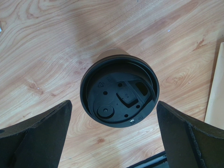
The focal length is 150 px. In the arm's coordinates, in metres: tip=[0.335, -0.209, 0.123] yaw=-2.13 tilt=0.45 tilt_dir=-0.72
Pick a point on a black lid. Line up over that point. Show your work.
Black lid: pixel (119, 92)
Where the gripper would land: (113, 99)
Offset right in the picture ~ 0.006 m
Offset up in the picture ~ 0.007 m
Picture right, in the arm's axes = (cos(yaw), sin(yaw)) = (cos(-2.13), sin(-2.13)) = (-0.531, -0.848)
Picture up, in the arm's axes = (-sin(yaw), cos(yaw)) = (0.848, -0.531)
Move = offset right * picture right + offset up * picture up = 0.006 * (-0.531, -0.848) + 0.007 * (0.848, -0.531) = (0.003, -0.009) m
New position = tip + move = (0.335, -0.209) + (0.003, -0.009) = (0.338, -0.218) m
Length of the move = sqrt(0.003**2 + (-0.009)**2) = 0.009 m
Lined up already (within 0.02 m)? 0.009 < 0.02, so yes
